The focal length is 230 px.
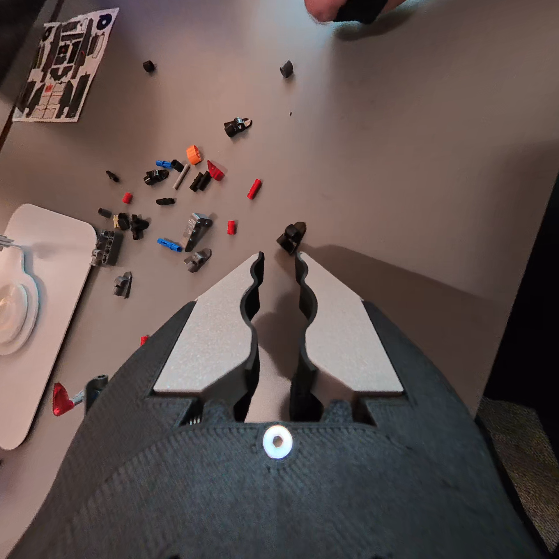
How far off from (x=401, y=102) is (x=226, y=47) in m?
0.169

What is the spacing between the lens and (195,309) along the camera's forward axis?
0.090 metres

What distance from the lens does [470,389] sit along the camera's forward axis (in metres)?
0.117

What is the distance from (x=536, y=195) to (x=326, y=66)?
0.159 metres

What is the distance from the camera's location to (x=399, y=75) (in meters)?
0.154

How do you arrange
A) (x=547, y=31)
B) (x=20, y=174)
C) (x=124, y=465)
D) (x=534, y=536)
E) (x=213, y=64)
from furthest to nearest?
(x=20, y=174) → (x=213, y=64) → (x=547, y=31) → (x=534, y=536) → (x=124, y=465)

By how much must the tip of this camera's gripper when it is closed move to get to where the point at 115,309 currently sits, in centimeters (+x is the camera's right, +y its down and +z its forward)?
(-14.5, 4.2, 5.5)

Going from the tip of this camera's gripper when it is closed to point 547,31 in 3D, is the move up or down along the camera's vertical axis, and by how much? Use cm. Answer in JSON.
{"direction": "up", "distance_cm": 12.2}

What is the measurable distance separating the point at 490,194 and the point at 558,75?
0.233 ft

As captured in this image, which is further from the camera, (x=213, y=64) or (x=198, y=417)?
(x=213, y=64)

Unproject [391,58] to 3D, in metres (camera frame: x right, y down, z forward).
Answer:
(0.075, -0.149, 0.158)

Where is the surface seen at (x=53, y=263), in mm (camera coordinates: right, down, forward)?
(-233, -17, 241)

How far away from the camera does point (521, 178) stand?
124mm

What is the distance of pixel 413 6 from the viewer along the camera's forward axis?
0.519ft

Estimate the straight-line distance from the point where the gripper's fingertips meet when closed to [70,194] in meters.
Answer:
0.263

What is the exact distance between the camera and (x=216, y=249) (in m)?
0.182

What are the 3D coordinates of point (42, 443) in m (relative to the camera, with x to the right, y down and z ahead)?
(-0.213, 0.147, 0.210)

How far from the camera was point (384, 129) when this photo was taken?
0.152m

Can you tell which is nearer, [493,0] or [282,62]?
[493,0]

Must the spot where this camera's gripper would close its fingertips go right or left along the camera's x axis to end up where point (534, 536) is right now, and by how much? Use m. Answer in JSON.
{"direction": "right", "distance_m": 0.113}

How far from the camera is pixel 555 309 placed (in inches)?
4.48

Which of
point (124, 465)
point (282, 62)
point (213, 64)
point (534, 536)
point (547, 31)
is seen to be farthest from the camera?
point (213, 64)

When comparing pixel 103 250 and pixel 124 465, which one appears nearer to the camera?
pixel 124 465

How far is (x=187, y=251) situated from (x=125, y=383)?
0.137 meters

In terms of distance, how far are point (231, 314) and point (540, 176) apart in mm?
170

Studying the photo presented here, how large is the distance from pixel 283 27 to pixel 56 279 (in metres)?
0.310

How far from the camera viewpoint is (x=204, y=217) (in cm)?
17.9
